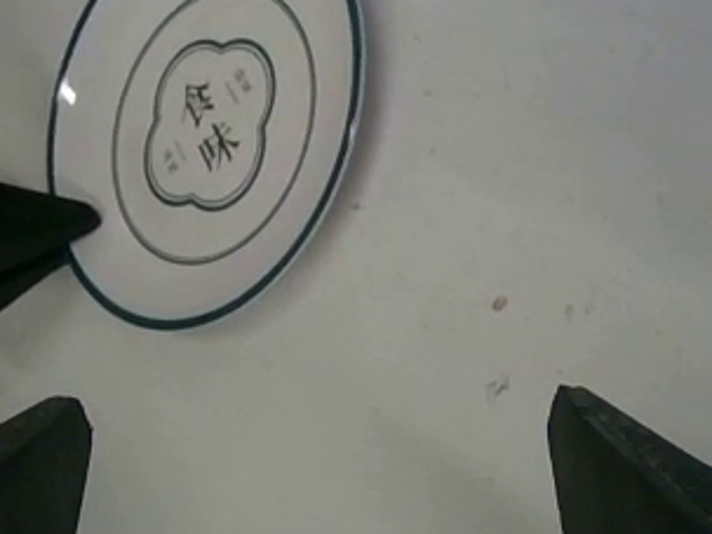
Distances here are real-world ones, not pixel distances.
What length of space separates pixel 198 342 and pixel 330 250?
8.1cm

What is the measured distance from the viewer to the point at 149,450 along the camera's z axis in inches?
16.00

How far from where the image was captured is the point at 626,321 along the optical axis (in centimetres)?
26.9

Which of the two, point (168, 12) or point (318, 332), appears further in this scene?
point (168, 12)

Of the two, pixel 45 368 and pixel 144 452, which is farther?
pixel 45 368

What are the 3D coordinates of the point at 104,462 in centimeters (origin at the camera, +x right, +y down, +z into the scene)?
(-11.6, 9.0, 42.7)

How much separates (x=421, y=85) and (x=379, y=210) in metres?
0.046

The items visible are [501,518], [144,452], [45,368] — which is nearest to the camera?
[501,518]

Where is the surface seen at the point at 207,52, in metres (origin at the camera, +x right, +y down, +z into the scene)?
(-0.063, -0.090, 0.396)

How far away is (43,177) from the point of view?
18.70 inches

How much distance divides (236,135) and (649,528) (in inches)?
11.97

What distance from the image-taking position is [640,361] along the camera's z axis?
265 mm

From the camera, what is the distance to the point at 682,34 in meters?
0.264

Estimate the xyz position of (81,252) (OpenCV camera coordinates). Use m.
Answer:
(-0.130, -0.007, 0.437)

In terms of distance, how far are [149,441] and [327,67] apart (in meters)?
0.180

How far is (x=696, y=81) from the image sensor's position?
0.260m

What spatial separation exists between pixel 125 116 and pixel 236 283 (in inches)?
4.35

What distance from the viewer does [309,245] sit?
1.153 ft

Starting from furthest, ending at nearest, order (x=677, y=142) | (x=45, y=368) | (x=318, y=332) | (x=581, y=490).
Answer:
(x=45, y=368), (x=318, y=332), (x=677, y=142), (x=581, y=490)

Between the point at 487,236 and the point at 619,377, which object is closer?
the point at 619,377

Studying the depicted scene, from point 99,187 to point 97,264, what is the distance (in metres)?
0.037

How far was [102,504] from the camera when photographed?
0.426 m

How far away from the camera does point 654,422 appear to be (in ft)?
0.858
